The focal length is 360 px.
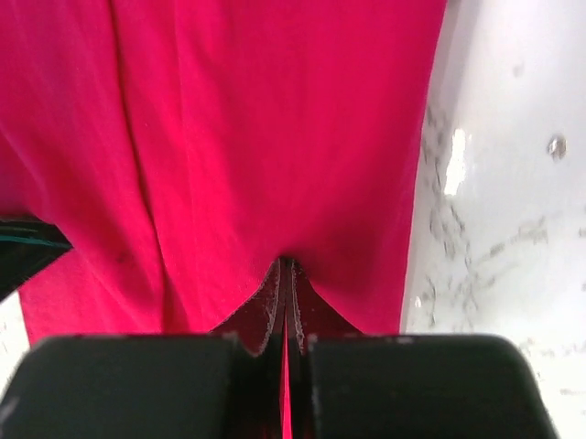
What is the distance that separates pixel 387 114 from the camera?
0.12 m

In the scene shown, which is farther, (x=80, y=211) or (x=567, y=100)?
(x=80, y=211)

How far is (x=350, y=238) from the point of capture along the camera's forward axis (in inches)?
5.31

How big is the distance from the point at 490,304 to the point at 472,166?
0.05 meters

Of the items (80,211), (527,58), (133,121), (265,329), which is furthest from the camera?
(80,211)

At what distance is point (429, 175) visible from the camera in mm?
123

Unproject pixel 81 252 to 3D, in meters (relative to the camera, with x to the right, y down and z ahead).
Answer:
(-0.103, 0.016, 0.174)

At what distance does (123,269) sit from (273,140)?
3.96 inches

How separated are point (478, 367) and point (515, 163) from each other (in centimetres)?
10.3

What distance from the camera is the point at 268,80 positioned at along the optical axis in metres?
0.12

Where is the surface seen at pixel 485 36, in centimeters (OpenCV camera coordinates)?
(5.7, -5.4, 10.4)

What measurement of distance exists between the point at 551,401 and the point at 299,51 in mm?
165

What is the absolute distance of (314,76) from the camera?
0.12 metres

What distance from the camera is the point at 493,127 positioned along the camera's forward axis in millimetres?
112

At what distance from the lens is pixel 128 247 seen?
0.17 metres

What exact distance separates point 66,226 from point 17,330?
0.399 feet

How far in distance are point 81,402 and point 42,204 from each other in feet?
0.58

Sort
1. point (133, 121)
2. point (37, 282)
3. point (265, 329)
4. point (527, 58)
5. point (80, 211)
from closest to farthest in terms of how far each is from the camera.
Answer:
point (265, 329), point (527, 58), point (133, 121), point (80, 211), point (37, 282)

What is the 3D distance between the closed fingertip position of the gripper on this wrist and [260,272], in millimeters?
11

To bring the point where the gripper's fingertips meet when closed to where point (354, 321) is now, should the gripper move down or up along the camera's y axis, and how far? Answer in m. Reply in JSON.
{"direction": "down", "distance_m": 0.021}

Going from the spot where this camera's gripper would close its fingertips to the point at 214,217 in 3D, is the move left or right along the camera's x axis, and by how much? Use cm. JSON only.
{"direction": "left", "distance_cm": 3.0}

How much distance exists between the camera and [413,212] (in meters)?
0.13

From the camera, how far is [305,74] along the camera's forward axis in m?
0.12

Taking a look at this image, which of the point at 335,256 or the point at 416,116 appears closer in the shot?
the point at 416,116

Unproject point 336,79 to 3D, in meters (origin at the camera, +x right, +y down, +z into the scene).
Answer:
(0.015, -0.047, 0.118)

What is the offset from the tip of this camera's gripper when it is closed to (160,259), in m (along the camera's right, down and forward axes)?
(-0.059, -0.003, 0.018)

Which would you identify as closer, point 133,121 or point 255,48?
point 255,48
